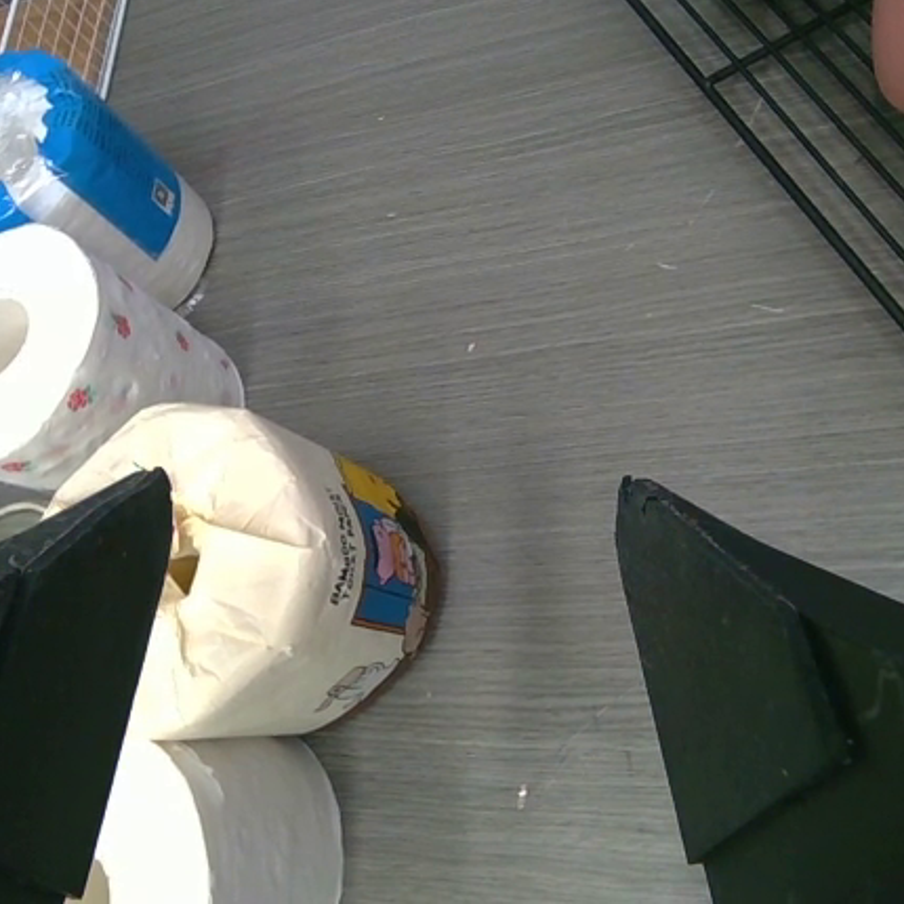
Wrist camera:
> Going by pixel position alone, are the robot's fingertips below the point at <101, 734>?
No.
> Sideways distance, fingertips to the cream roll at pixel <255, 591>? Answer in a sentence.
The off-center distance of the cream roll at pixel <255, 591> from the gripper centerline is 0.044 m left.
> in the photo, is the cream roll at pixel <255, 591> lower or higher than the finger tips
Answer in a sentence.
In the photo, the cream roll at pixel <255, 591> appears lower than the finger tips.
